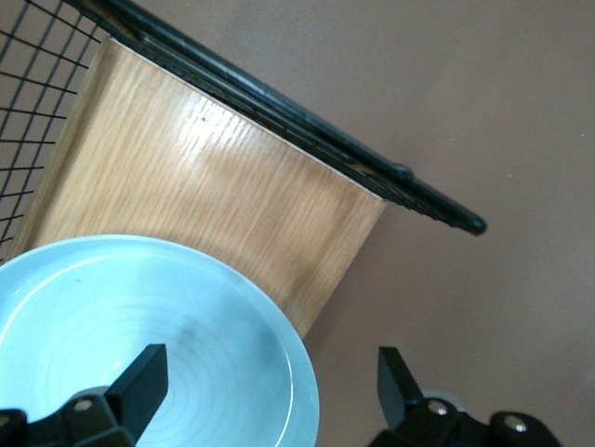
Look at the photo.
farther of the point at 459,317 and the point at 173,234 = The point at 459,317.
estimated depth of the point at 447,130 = 333 mm.
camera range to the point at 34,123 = 315 mm.
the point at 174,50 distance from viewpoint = 86 mm.
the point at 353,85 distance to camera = 322 mm.
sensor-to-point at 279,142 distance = 174 mm.
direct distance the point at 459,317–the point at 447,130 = 187 mm.
